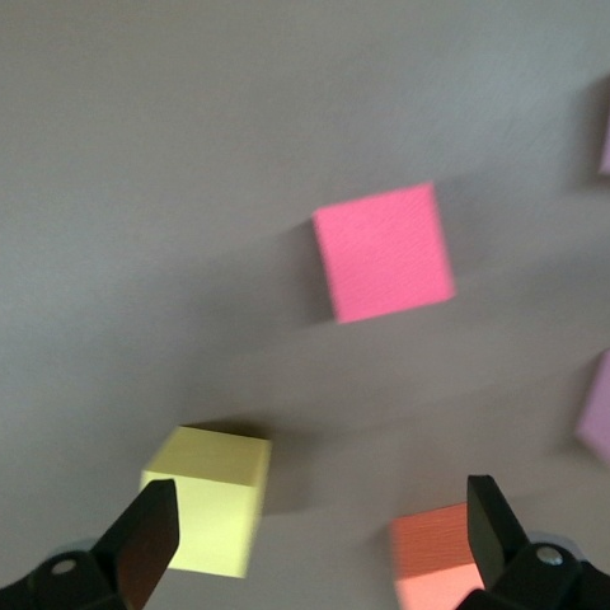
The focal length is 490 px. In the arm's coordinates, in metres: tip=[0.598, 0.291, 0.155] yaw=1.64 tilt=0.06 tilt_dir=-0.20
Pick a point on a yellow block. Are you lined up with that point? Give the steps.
Yellow block: pixel (217, 469)
Going straight down, the gripper lands at: (340, 354)
Gap right in the image: about -0.071 m
Gap up in the image: about -0.056 m
Image right, in the arm's axes = (cos(yaw), sin(yaw)) = (cos(1.64), sin(1.64)) = (-0.069, 0.998)
Image up, in the arm's axes = (-sin(yaw), cos(yaw)) = (-0.998, -0.069)
Move = gap right * image right + gap up * image up = -0.071 * (-0.069, 0.998) + (-0.056) * (-0.998, -0.069) = (0.061, -0.067) m
New position = tip + move = (0.598, 0.291) + (0.061, -0.067) = (0.659, 0.224) m
Distance to move = sqrt(0.061^2 + (-0.067)^2) = 0.091 m
Lined up (within 0.02 m)? 0.091 >= 0.02, so no
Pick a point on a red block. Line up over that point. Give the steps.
Red block: pixel (381, 242)
Going straight down, the gripper lands at: (340, 354)
Gap right in the image: about 0.024 m
Gap up in the image: about 0.076 m
Image right, in the arm's axes = (cos(yaw), sin(yaw)) = (cos(1.64), sin(1.64)) = (-0.069, 0.998)
Image up, in the arm's axes = (-sin(yaw), cos(yaw)) = (-0.998, -0.069)
Move = gap right * image right + gap up * image up = 0.024 * (-0.069, 0.998) + 0.076 * (-0.998, -0.069) = (-0.078, 0.019) m
New position = tip + move = (0.598, 0.291) + (-0.078, 0.019) = (0.520, 0.310) m
Distance to move = sqrt((-0.078)^2 + 0.019^2) = 0.080 m
Lined up before the move (within 0.02 m)? 0.080 >= 0.02, so no
